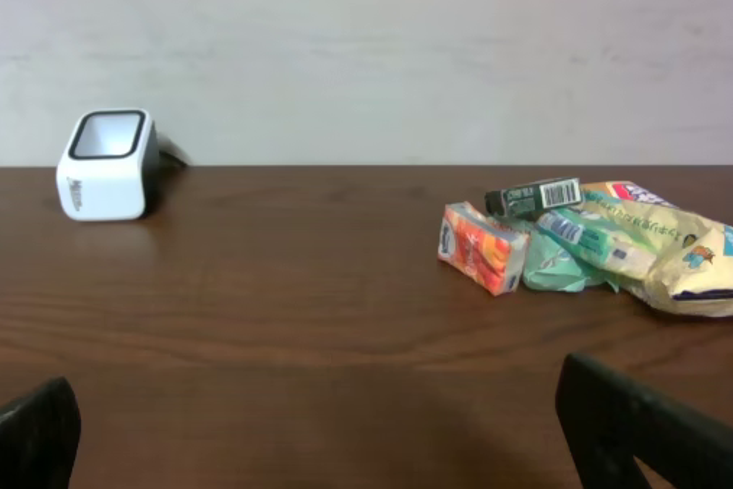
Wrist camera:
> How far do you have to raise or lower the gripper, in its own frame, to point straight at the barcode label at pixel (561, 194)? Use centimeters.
Down by 5.6 centimeters.
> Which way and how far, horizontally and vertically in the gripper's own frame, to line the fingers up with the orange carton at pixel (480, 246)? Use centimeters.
Right by 13.6 centimeters, then down by 8.8 centimeters.
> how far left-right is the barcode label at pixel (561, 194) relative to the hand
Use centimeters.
Right by 20.9 centimeters.
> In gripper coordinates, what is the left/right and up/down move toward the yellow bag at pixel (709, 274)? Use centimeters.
Right by 26.0 centimeters, then down by 7.5 centimeters.
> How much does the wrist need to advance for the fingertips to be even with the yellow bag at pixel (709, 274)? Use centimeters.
Roughly 19.4 centimeters.
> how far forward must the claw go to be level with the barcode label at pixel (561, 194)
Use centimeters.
Roughly 29.4 centimeters.
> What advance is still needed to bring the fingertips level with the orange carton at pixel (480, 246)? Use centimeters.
Roughly 26.2 centimeters.
